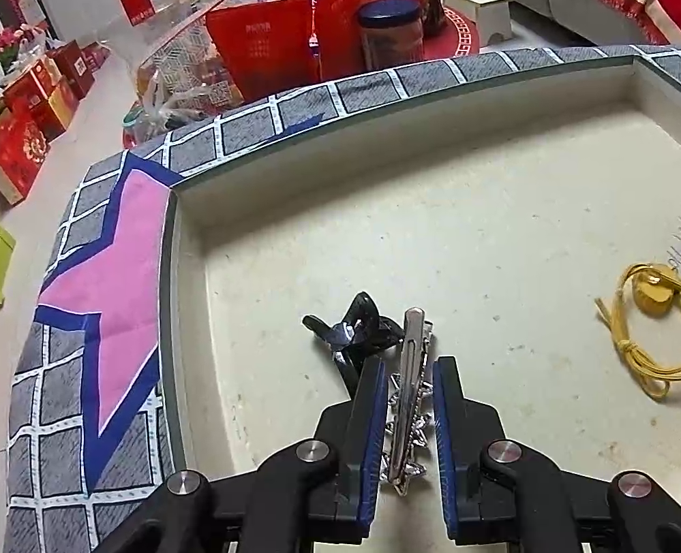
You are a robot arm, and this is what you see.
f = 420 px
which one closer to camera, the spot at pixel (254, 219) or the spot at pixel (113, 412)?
The spot at pixel (113, 412).
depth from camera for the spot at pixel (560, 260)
Approximately 6.3 inches.
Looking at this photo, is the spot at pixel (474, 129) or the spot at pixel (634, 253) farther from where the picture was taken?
The spot at pixel (474, 129).
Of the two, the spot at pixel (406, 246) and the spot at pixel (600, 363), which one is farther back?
The spot at pixel (406, 246).
